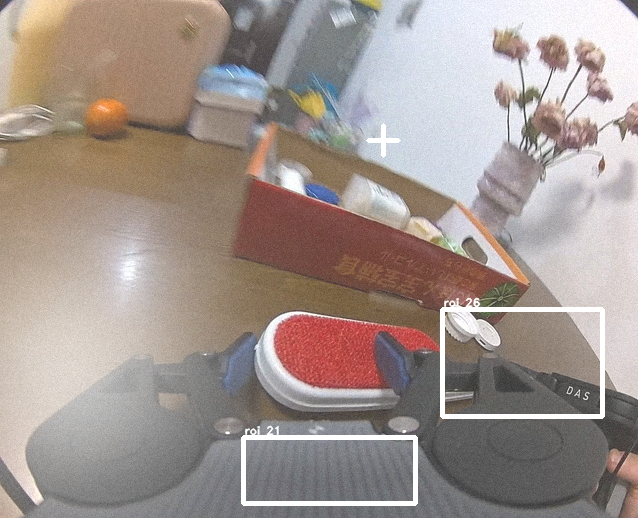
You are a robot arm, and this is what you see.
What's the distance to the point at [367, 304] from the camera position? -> ~0.261 meters
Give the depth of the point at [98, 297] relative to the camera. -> ~0.154 meters
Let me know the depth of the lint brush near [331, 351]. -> ~0.152 meters
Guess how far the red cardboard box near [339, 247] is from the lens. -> ~0.240 meters
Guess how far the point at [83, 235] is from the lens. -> ~0.184 meters
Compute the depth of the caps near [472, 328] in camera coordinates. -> ~0.269 meters
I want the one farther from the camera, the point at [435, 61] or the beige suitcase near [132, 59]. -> The point at [435, 61]
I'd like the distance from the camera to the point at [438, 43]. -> ~1.257 meters
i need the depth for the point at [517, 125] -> ~0.776 meters
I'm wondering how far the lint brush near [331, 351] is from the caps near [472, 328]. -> ~0.191 meters
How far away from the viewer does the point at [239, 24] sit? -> ~3.210 meters
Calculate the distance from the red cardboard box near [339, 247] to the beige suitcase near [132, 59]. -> ~0.435 meters
